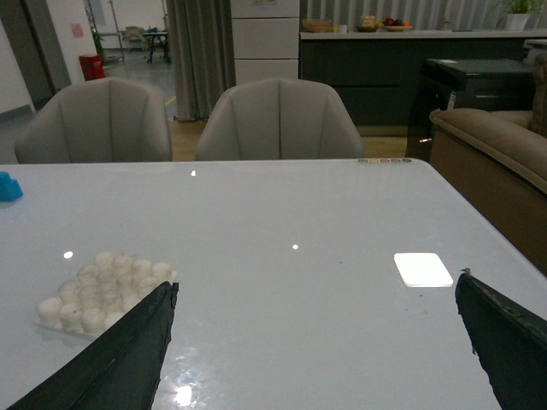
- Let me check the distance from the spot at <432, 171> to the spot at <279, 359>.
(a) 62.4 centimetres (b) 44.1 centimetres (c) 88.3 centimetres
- (a) 62.4 centimetres
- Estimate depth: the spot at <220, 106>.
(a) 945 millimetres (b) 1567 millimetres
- (a) 945 millimetres
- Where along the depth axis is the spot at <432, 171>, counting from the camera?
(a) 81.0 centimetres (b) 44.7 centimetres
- (a) 81.0 centimetres
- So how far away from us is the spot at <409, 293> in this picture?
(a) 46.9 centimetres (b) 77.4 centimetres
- (a) 46.9 centimetres
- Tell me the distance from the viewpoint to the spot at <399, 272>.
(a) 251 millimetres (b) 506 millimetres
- (b) 506 millimetres
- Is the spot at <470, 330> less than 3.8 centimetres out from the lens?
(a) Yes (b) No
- (b) No
